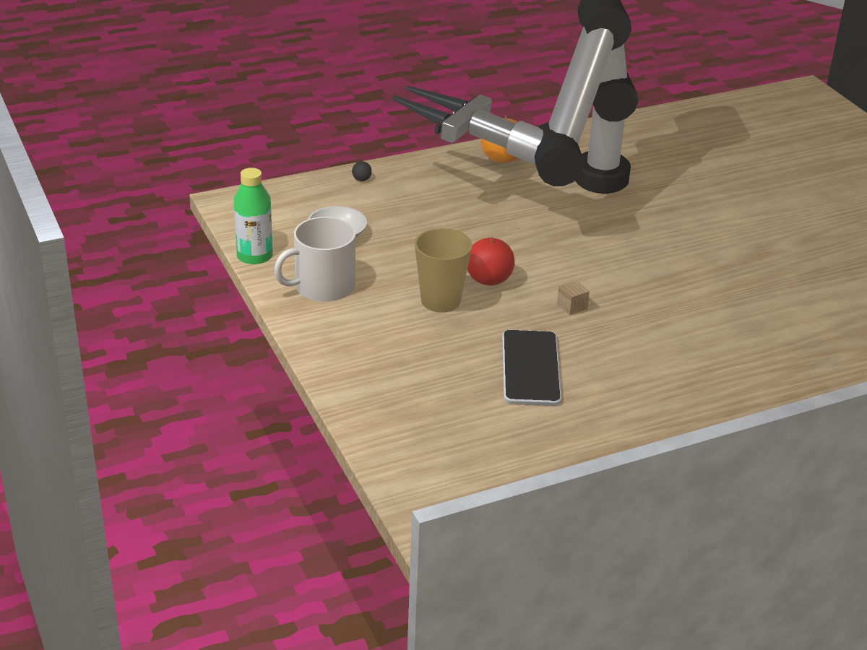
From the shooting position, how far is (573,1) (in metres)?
4.632

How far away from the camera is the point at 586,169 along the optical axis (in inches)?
91.81

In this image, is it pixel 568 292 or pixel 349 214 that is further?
pixel 349 214

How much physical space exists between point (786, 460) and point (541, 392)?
32.9 cm

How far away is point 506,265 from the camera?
2084 mm

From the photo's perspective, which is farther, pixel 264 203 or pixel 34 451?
pixel 264 203

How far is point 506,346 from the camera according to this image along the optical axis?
78.24 inches

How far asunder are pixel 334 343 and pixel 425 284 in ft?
0.512

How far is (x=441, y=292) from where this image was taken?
2035 millimetres

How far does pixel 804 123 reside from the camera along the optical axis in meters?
2.559

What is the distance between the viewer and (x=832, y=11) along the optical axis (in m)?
4.641

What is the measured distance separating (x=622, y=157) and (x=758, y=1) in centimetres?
255.5

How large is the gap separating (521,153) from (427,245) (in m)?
0.216

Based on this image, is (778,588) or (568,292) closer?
(778,588)

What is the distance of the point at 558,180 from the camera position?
2.128 m

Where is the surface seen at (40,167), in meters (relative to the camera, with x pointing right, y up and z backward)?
(-1.000, 0.400, -3.685)

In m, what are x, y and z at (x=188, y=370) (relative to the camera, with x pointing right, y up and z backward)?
(-0.514, -0.096, -3.036)
